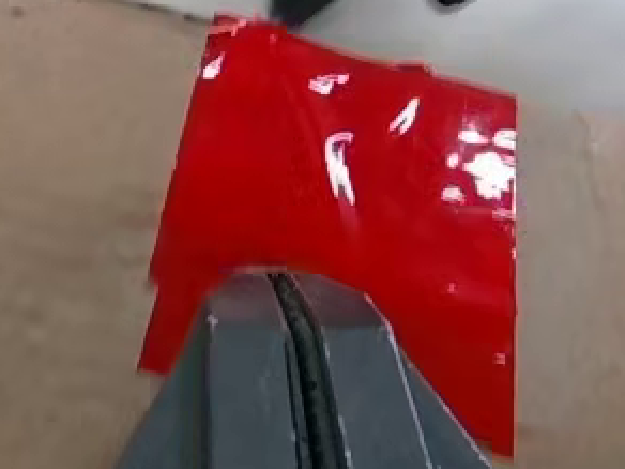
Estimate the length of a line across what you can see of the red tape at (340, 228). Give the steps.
Physical span ≈ 4.6 cm
Edges: (170, 188), (514, 269)
Span in pixels = √((514 − 170)² + (269 − 188)²) = 353 px
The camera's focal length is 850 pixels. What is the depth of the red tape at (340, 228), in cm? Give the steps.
Depth = focal length × physical span / span in pixels = 850 × 4.6 / 353 = 11.1 cm
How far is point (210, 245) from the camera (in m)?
0.108
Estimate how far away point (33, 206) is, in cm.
11.0
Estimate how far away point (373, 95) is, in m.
0.121
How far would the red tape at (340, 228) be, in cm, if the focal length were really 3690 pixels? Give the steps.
Depth = focal length × physical span / span in pixels = 3690 × 4.6 / 353 = 48.1 cm
